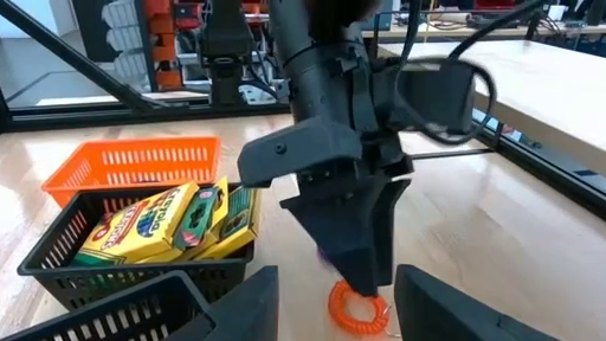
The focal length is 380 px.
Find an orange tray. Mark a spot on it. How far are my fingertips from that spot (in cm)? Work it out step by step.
Where the fingertips would meet: at (336, 280), depth: about 10.9 cm
Orange tray: at (124, 163), depth: about 43.7 cm
Ahead = object depth - fingertip depth = 43.7 - 10.9 = 32.8 cm
Right of the fingertips: about -21.1 cm
Down from the fingertips: about -7.8 cm
Total distance = sqrt(ahead^2 + right^2 + down^2) = sqrt(32.8^2 + (-21.1)^2 + (-7.8)^2) = 39.8 cm
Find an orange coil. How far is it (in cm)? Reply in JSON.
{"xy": [356, 326], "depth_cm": 27.7}
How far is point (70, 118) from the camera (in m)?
0.612
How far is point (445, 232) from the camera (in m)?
0.382
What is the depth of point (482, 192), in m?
0.451
